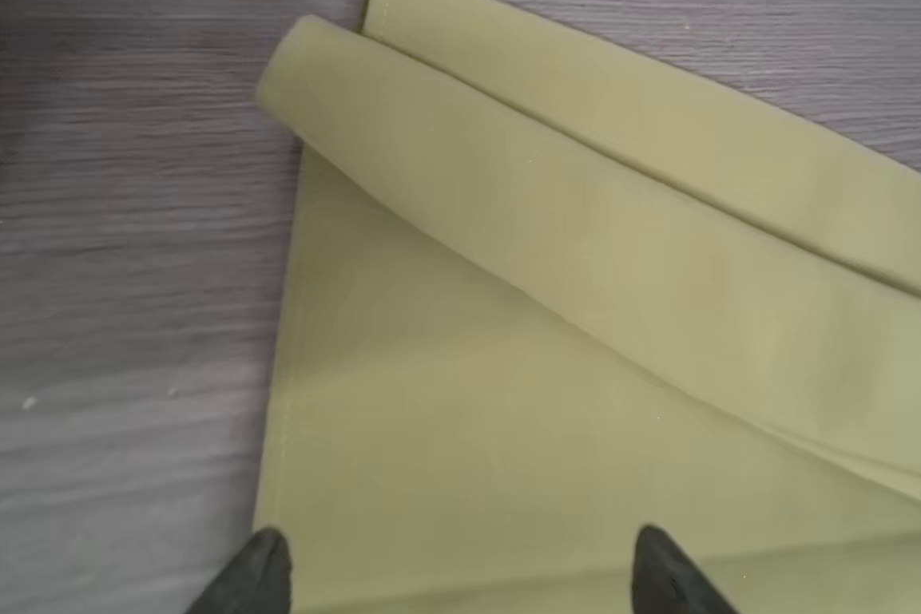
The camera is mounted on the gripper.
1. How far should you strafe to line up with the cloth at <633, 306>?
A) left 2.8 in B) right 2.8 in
B
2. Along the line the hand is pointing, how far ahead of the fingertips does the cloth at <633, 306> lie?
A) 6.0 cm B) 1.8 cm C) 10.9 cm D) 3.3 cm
C
